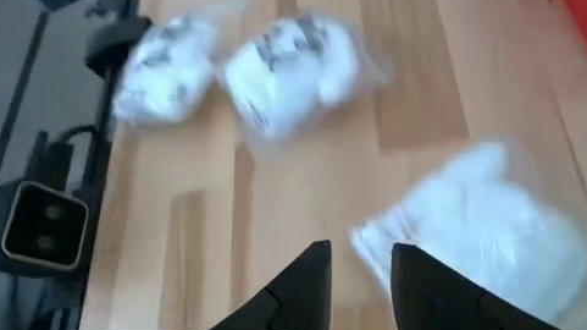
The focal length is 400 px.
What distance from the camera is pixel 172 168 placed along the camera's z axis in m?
0.259

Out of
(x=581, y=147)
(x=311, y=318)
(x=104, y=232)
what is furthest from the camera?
(x=104, y=232)

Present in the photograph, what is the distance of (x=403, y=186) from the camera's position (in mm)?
197

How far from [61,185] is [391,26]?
0.741ft

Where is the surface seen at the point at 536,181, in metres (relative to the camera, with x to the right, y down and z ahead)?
(0.113, 0.008, 0.174)

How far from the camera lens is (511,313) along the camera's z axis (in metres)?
0.062

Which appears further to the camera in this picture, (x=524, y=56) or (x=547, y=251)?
(x=524, y=56)

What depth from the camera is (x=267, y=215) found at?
21.8 cm

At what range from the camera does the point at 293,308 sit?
0.067 metres

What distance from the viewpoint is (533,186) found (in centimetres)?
17.4

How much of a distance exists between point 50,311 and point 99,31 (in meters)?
0.219

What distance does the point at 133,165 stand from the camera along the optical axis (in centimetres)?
27.3

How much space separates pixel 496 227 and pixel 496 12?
0.456 feet

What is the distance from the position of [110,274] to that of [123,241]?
0.067 ft

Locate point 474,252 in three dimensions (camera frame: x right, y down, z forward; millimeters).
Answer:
(70, 34, 147)

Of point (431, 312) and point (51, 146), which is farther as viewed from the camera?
point (51, 146)

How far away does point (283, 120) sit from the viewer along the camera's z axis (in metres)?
0.217

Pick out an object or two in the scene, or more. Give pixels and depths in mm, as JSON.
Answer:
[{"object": "bag", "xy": [488, 230], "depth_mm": 147}]
